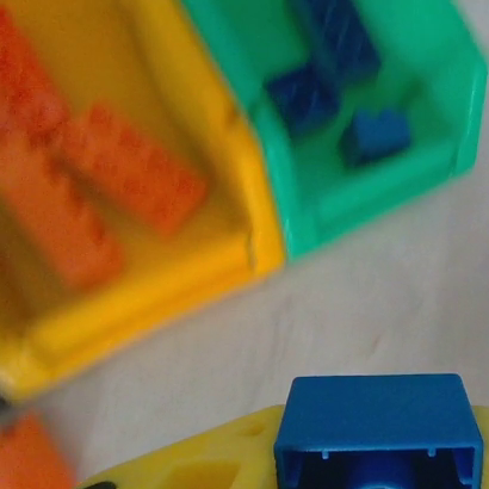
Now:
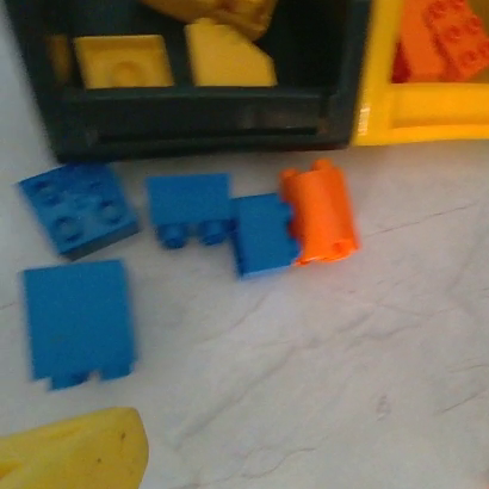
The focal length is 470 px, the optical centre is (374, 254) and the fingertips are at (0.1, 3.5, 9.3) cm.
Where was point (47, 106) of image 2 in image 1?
out of view
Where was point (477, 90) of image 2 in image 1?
[156, 275]
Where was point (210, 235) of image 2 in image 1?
out of view
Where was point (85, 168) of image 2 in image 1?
out of view
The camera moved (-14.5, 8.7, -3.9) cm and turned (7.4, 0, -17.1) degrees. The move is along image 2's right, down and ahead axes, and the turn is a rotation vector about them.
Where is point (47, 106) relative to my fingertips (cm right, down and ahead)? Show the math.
Match in image 1: out of view, so can't triangulate
Depth ≈ 15.7 cm
Right of the camera ≈ -11.1 cm
Down from the camera ≈ -5.0 cm
From the fingertips = (right, down, depth) − fingertips = (-11.1, -5.0, 15.7) − (0.1, 3.5, 9.3) = (-11.2, -8.5, 6.4) cm
Would the fingertips close on that exact spot? no
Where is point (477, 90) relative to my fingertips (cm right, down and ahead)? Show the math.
Match in image 1: (156, 275)
Lens distortion: small
With the camera's turn undone = (156, 275) rotated by (-7.4, 0, 17.1) degrees = (149, 270)
Disparity in x = 149 − 477 = -328 px
Pixels from centre = 149 − 374 = -225 px
Depth = (focal length × move right − pixels from centre × move ahead) / disparity = (470 × (-14.5) − (-225) × (-3.9)) / (-328) = (-6815 − 877.5) / (-328) = -7692.5 / (-328) = 23.5 cm
Right of the camera = (x − centre x) × depth / focal length = (477 − 374) × 23.5 / 470 = 5.2 cm
Down from the camera = (y − centre y) × depth / focal length = (90 − 254) × 23.5 / 470 = -8.2 cm
From the fingertips = (right, down, depth) − fingertips = (5.2, -8.2, 23.5) − (0.1, 3.5, 9.3) = (5.1, -11.7, 14.2) cm
Would the fingertips close on that exact spot? no
